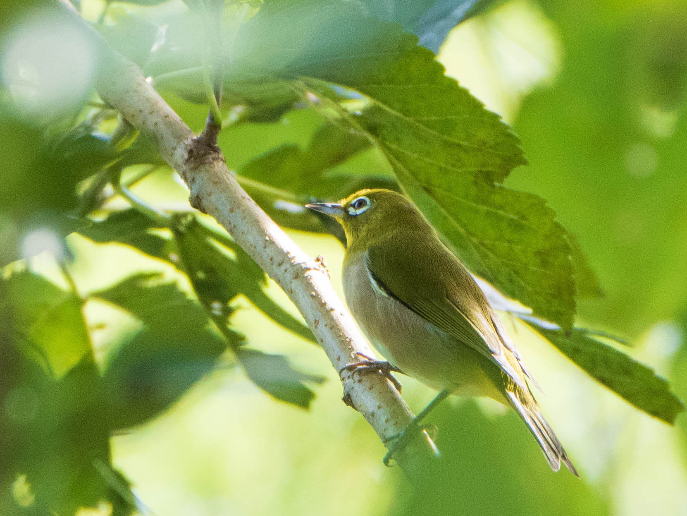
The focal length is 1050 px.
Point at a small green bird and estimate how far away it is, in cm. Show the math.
Location: (429, 312)
Edge pixels: (342, 201), (572, 472)
Size in pixels = sqrt((572 - 342)**2 + (472 - 201)**2) = 355 px
Real size ~ 11.0 cm
Distance = focal length * real size / size in pixels = 1050 * 11.0 / 355 = 32.5 cm
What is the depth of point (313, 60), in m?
0.26
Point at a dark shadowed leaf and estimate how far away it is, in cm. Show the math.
Location: (221, 309)
Edge pixels: (182, 217), (306, 406)
Size in pixels = sqrt((306 - 182)**2 + (406 - 217)**2) = 226 px
Real size ~ 6.3 cm
Distance = focal length * real size / size in pixels = 1050 * 6.3 / 226 = 29.3 cm
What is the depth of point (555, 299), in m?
0.26
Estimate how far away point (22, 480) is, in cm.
26.8
